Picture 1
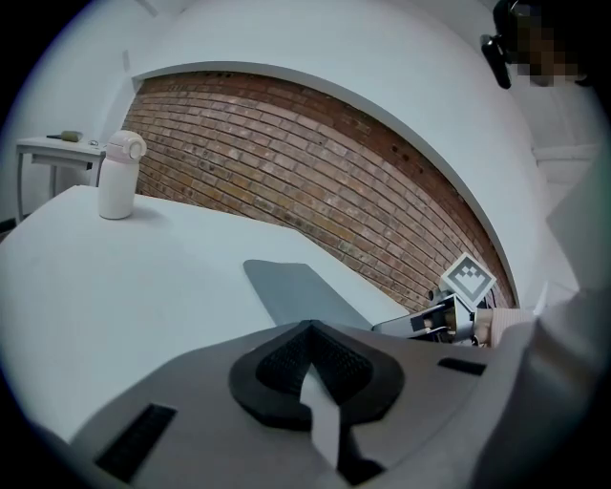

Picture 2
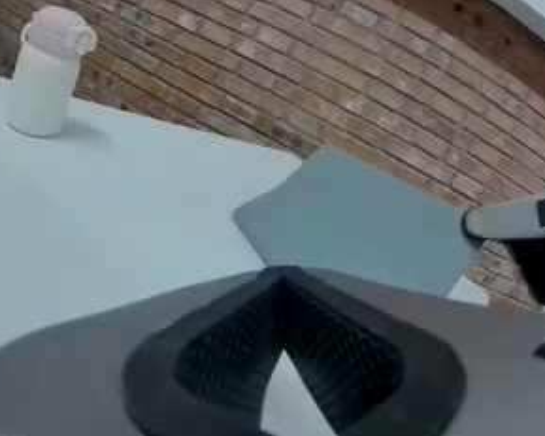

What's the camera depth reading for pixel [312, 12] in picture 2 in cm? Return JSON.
{"result_cm": 64.4}
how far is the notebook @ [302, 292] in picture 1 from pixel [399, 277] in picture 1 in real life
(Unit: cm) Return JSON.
{"result_cm": 77.5}
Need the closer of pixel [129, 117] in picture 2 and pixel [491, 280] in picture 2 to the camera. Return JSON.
{"result": "pixel [129, 117] in picture 2"}
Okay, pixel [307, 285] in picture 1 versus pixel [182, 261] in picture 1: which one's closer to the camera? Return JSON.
{"result": "pixel [182, 261] in picture 1"}
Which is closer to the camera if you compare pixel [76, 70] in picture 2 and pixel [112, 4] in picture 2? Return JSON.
{"result": "pixel [76, 70] in picture 2"}
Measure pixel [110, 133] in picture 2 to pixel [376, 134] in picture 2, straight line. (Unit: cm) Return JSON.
{"result_cm": 67.3}
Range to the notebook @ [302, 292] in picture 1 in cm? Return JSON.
{"result_cm": 24.3}
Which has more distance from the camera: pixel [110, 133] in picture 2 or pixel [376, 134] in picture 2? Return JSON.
{"result": "pixel [376, 134] in picture 2"}
